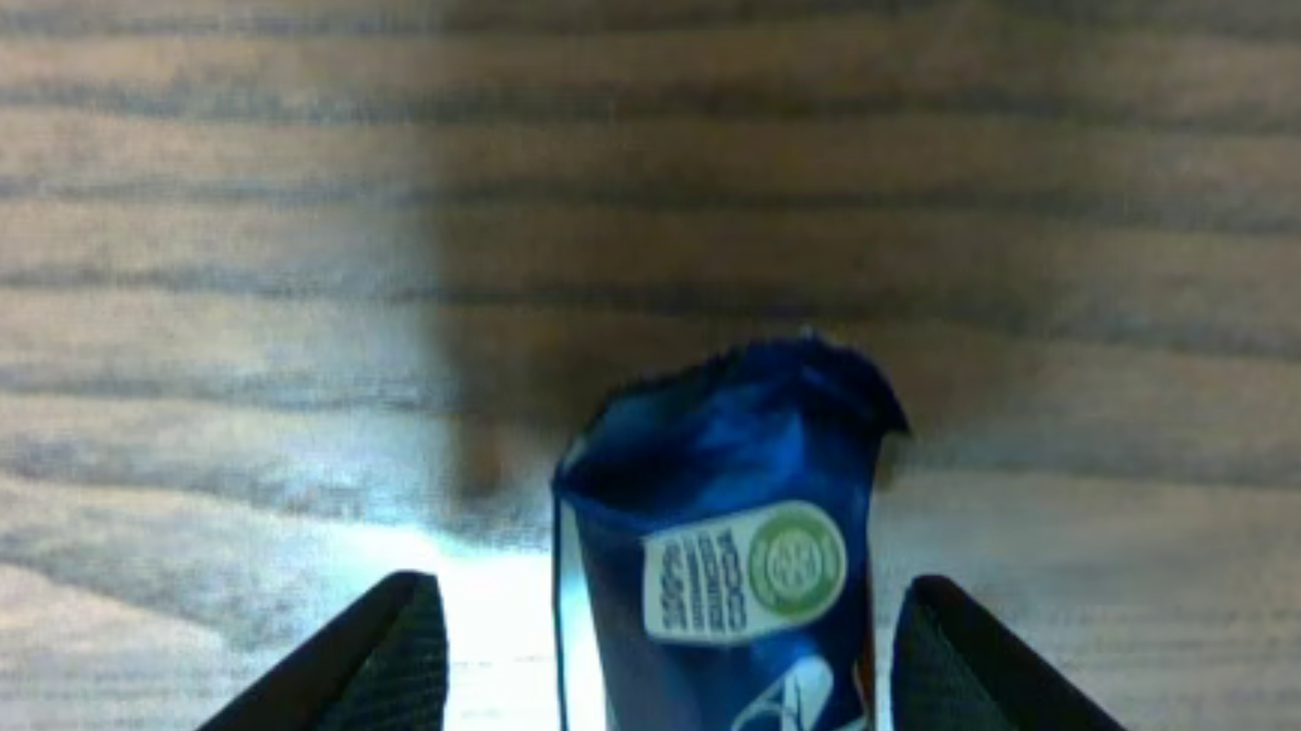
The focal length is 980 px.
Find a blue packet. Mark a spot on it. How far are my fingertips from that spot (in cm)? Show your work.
Where the fingertips would meet: at (651, 628), depth: about 9.5 cm
Blue packet: at (717, 465), depth: about 8.4 cm
Ahead = object depth - fingertip depth = 8.4 - 9.5 = -1.1 cm
Right of the fingertips: about 0.6 cm
Down from the fingertips: about -1.8 cm
Total distance = sqrt(ahead^2 + right^2 + down^2) = sqrt((-1.1)^2 + 0.6^2 + (-1.8)^2) = 2.2 cm
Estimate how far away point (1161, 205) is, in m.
0.101
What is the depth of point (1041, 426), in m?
0.107
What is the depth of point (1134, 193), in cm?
10.0
